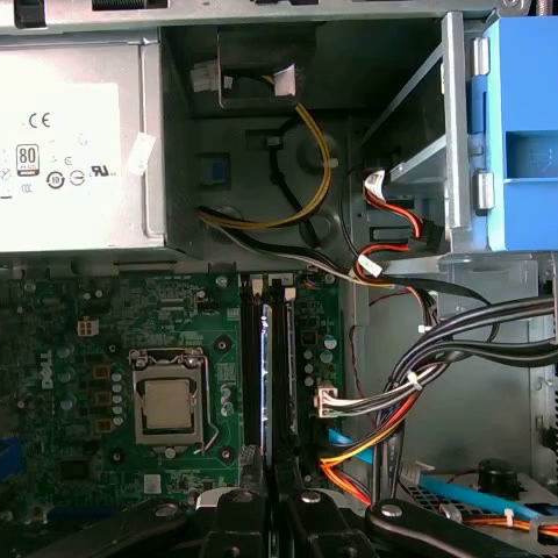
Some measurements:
1. What's the CPU socket's width (meters)? Just the number.
0.045
2. Work out how long the CPU socket is. [meters] Just the number.
0.066
3. Depth of the CPU socket from the viewer (meters)? Just the number.
0.310
